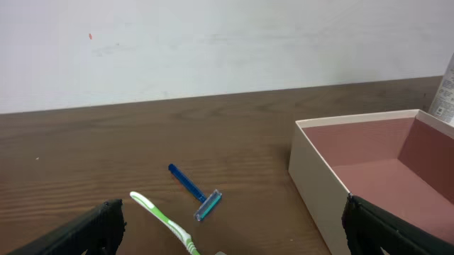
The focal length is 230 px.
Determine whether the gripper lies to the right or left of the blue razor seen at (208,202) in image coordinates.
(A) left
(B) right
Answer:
B
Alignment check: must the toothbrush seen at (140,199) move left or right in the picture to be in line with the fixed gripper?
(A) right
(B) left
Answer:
A
